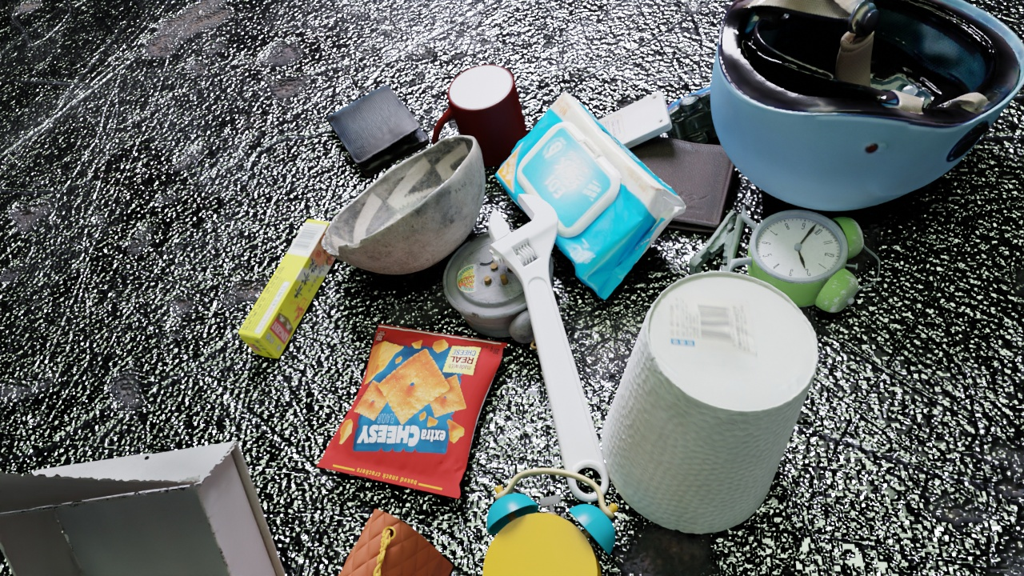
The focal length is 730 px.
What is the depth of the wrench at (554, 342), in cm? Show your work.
Opposite edges: (519, 197), (573, 472)
Physical size parallel to the image plane ≈ 23.8 cm
Apparent size = √((573 − 519)² + (472 − 197)²) = 280 px
Depth = focal length × physical size ÷ apparent size = 730 × 23.8 ÷ 280 = 62.0 cm
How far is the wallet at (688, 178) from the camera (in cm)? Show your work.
Opposite edges: (633, 152), (725, 152)
Physical size parallel to the image plane ≈ 9.2 cm
Apparent size = 725 − 633 = 92 px
Depth = focal length × physical size ÷ apparent size = 730 × 9.2 ÷ 92 = 73.0 cm
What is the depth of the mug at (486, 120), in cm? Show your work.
Opposite edges: (432, 142), (512, 73)
Physical size parallel to the image plane ≈ 11.5 cm
Apparent size = √((512 − 432)² + (142 − 73)²) = 106 px
Depth = focal length × physical size ÷ apparent size = 730 × 11.5 ÷ 106 = 79.2 cm
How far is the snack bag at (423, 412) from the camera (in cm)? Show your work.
Opposite edges: (432, 332), (385, 483)
Physical size parallel to the image plane ≈ 13.8 cm
Apparent size = √((432 − 385)² + (483 − 332)²) = 158 px
Depth = focal length × physical size ÷ apparent size = 730 × 13.8 ÷ 158 = 63.8 cm
